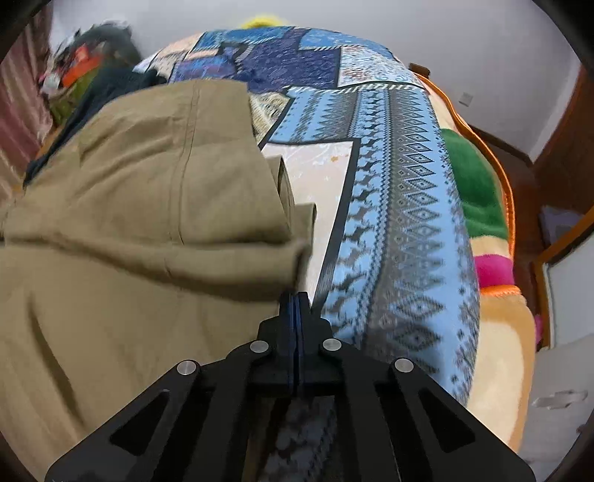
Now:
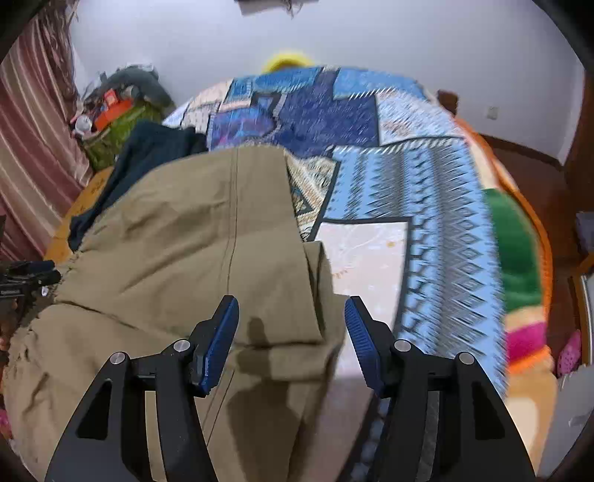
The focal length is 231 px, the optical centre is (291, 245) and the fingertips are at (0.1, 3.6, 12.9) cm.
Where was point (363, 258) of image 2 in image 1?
[305, 173]
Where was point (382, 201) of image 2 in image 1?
[330, 127]
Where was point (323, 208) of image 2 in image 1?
[269, 133]
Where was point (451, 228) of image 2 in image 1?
[401, 148]
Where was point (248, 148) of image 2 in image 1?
[211, 81]
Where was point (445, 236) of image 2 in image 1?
[393, 153]
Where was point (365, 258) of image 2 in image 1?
[307, 172]
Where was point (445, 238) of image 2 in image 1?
[394, 155]
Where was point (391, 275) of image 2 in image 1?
[334, 186]
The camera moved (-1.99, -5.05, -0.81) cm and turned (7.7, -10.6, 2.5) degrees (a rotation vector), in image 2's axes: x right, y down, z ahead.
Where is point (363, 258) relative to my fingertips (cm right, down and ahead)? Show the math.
Match in image 1: (305, 173)
Lens distortion: too large to triangulate
Depth ≈ 19.6 cm
Right of the camera ≈ 6.4 cm
Down from the camera ≈ 1.1 cm
Offset = (right, down, depth) - fingertips = (6.4, 1.1, 19.6) - (0.1, 3.6, 12.9) = (6.3, -2.5, 6.7) cm
Between the fingers? no
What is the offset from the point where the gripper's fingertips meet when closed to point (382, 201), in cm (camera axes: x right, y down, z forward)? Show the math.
Match in image 1: (330, 127)
Lens distortion: too large to triangulate
Depth ≈ 22.7 cm
Right of the camera ≈ 9.6 cm
Down from the camera ≈ -4.7 cm
Offset = (right, down, depth) - fingertips = (9.6, -4.7, 22.7) - (0.1, 3.6, 12.9) = (9.5, -8.3, 9.8) cm
Between the fingers? no
